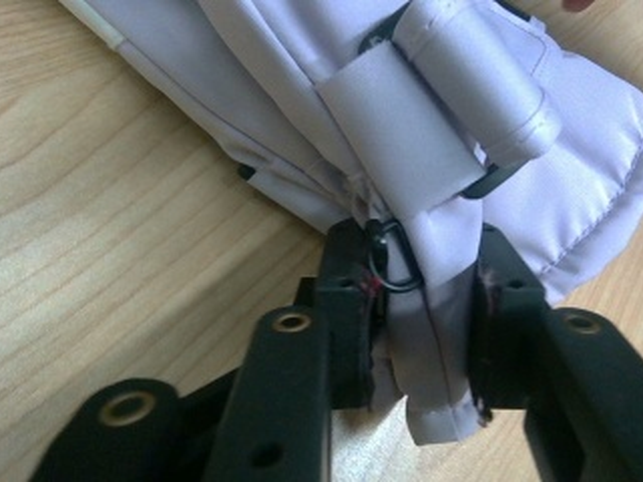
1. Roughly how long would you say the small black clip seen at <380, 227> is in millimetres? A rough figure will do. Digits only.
15
